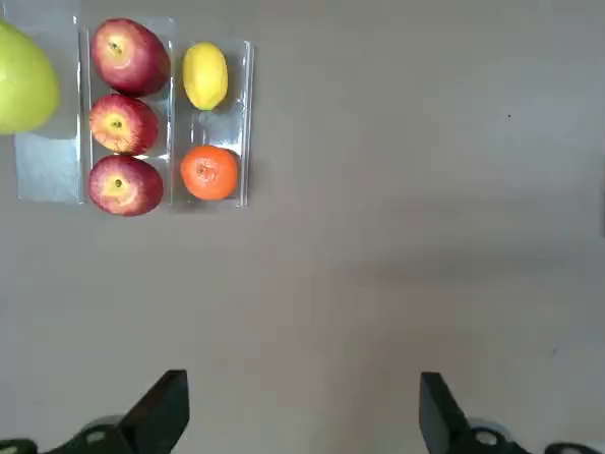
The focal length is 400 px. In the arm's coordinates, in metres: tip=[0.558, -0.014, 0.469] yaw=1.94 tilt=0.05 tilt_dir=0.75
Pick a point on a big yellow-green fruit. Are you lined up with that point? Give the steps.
Big yellow-green fruit: at (27, 76)
Going straight down, the gripper lands at: (321, 230)
Gap right in the image ≈ -0.287 m
Gap up in the image ≈ 0.180 m
Image right, in the arm's axes = (cos(yaw), sin(yaw)) = (cos(1.94), sin(1.94)) = (-0.361, 0.933)
Image up, in the arm's axes = (-sin(yaw), cos(yaw)) = (-0.933, -0.361)
Move = gap right × image right + gap up × image up = -0.287 × (-0.361, 0.933) + 0.180 × (-0.933, -0.361) = (-0.064, -0.333) m
Target = tip + move = (0.558, -0.014) + (-0.064, -0.333) = (0.494, -0.347) m
Distance to move = √((-0.064)² + (-0.333)²) = 0.339 m
Lined up (within 0.02 m)? 0.339 ≥ 0.02, so no
